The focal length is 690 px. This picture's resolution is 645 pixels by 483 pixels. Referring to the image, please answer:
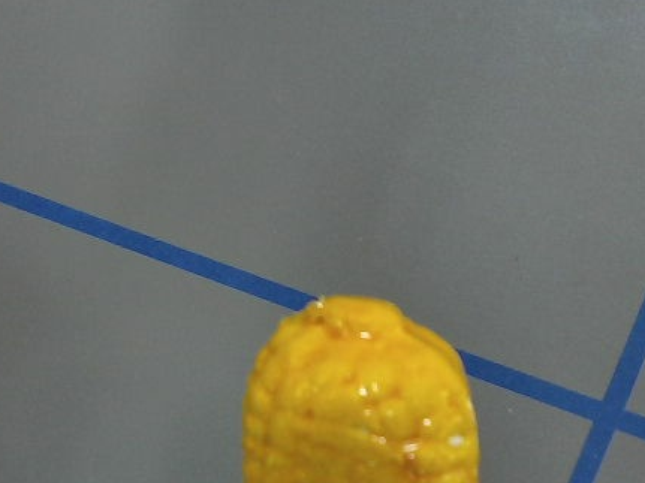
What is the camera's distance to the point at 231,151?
334 mm

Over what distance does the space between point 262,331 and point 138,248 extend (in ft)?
0.246

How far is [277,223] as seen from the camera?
33.5cm

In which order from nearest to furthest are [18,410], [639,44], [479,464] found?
[639,44] → [479,464] → [18,410]

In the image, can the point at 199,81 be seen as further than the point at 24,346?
No

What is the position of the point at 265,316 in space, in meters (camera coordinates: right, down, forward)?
(-0.028, 0.037, 0.341)

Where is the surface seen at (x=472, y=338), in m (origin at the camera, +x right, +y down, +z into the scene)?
(0.070, 0.046, 0.331)

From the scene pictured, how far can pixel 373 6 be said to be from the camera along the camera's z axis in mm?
320

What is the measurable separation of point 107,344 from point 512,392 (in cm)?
20.1

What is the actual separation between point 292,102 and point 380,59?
0.151 ft

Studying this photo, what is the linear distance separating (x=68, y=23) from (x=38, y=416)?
20.4 centimetres

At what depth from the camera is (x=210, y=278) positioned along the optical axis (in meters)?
0.342

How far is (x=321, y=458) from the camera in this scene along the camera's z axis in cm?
16.5

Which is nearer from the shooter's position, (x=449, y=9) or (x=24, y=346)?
(x=449, y=9)

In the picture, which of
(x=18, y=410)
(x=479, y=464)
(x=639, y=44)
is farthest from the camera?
(x=18, y=410)

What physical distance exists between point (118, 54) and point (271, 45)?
0.253ft

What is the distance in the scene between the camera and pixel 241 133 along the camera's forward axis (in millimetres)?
333

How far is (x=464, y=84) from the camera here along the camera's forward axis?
1.048ft

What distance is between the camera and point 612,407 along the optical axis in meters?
0.327

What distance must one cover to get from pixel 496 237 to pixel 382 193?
5.6 centimetres

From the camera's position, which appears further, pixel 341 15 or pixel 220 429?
pixel 220 429

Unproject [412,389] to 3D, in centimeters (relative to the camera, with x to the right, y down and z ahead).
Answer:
(2.1, 3.6, 16.9)

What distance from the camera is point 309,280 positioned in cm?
33.7
